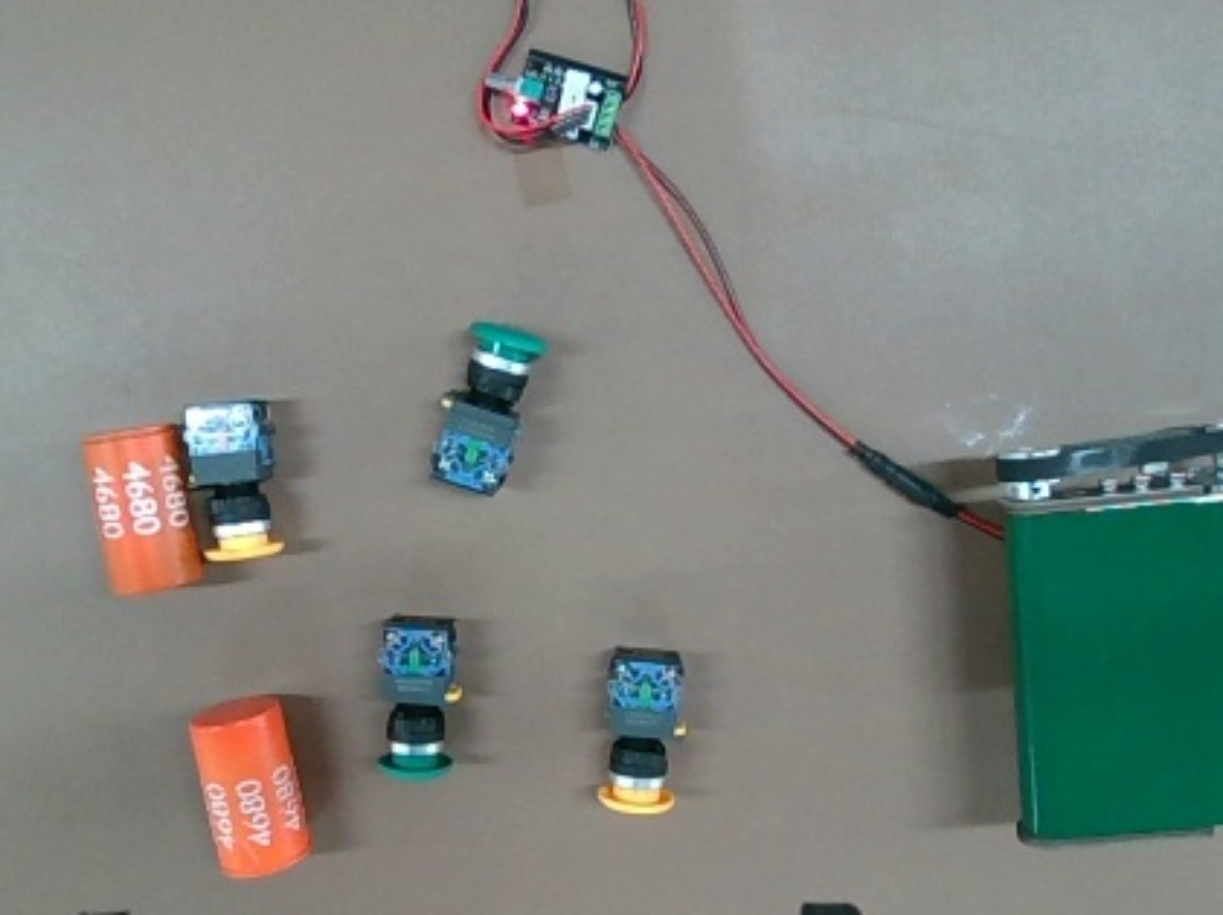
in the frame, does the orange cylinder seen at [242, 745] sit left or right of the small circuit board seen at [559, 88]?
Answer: Left.
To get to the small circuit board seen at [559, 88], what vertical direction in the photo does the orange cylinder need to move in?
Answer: Up.
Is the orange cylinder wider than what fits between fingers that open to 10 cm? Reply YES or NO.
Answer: NO.
